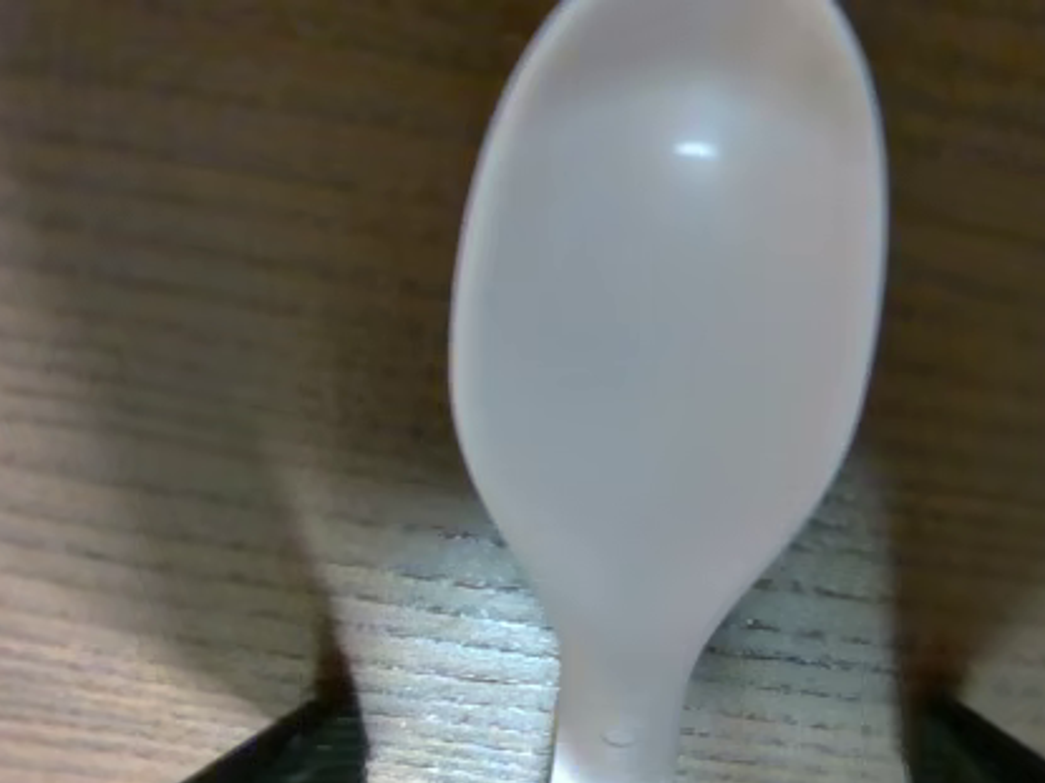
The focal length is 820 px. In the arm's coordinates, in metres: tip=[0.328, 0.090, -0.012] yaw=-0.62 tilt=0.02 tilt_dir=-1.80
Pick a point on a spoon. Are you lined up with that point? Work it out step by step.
Spoon: pixel (666, 293)
Where the gripper would land: (616, 744)
Offset right in the image ≈ 0.003 m
Offset up in the image ≈ 0.056 m
Image right, in the arm's axes = (cos(yaw), sin(yaw)) = (cos(-0.62), sin(-0.62)) = (0.814, -0.581)
Image up, in the arm's axes = (-sin(yaw), cos(yaw)) = (0.581, 0.814)
Move = offset right · image right + offset up · image up = 0.003 · (0.814, -0.581) + 0.056 · (0.581, 0.814) = (0.035, 0.044) m
New position = tip + move = (0.328, 0.090) + (0.035, 0.044) = (0.363, 0.134) m
Distance to move = √(0.035² + 0.044²) = 0.056 m
Lined up (within 0.02 m)? 0.056 ≥ 0.02, so no
